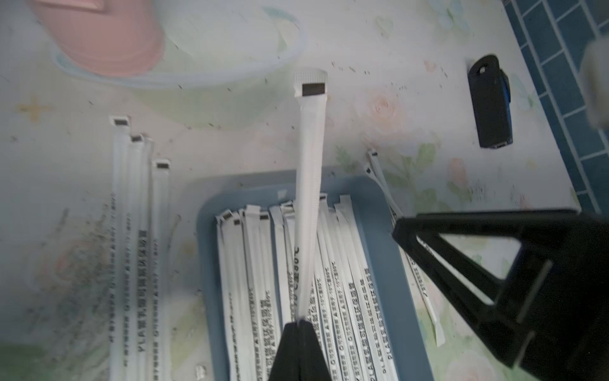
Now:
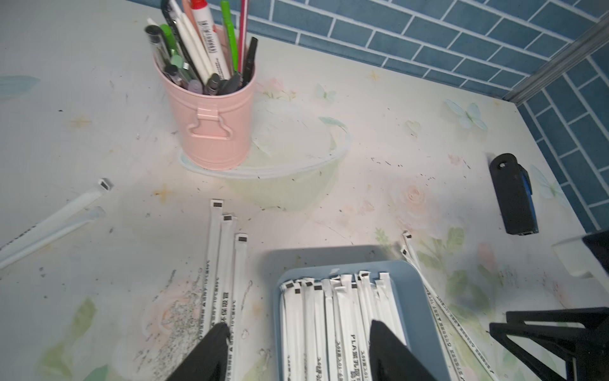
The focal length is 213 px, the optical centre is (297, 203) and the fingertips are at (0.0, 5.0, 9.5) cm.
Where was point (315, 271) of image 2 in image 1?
[256, 195]
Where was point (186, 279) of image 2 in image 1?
[86, 218]
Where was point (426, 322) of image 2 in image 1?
[390, 243]
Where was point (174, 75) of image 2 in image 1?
out of view
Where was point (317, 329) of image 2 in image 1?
[264, 262]
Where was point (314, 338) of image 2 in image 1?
[261, 272]
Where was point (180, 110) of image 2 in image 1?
out of view
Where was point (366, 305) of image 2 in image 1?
[323, 231]
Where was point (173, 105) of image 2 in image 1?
out of view
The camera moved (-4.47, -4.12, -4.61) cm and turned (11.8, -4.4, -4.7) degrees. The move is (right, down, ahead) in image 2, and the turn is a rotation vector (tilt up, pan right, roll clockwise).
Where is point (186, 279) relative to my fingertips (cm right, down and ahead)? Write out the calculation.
Match in image 1: (86, 218)
Lens distortion: small
With the camera's turn undone = (86, 218) rotated by (-11.8, 4.4, 4.7) degrees = (109, 244)
Disparity in x = 109 − 186 = -77 px
Pixels from centre = 109 − 297 = -188 px
Depth = (focal length × move right − pixels from centre × move ahead) ÷ disparity = (213 × (-4.47) − (-188) × (-4.61)) ÷ (-77) = (-952.11 − 866.68) ÷ (-77) = -1818.79 ÷ (-77) = 23.6 cm
Right of the camera ≈ -12.2 cm
Down from the camera ≈ 7.7 cm
From the fingertips = (right, down, depth) − fingertips = (-12.2, 7.7, 23.6) − (0.0, 5.0, 9.5) = (-12.2, 2.7, 14.1) cm
Would closing now pinch that exact spot? no
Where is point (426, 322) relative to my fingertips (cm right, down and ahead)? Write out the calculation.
Match in image 1: (390, 243)
Lens distortion: small, but non-square pixels can throw off triangulation
Estimated depth ≈ 25.6 cm
Right of the camera ≈ 15.6 cm
Down from the camera ≈ 13.3 cm
From the fingertips = (right, down, depth) − fingertips = (15.6, 13.3, 25.6) − (0.0, 5.0, 9.5) = (15.6, 8.3, 16.1) cm
Would closing now pinch that exact spot? no
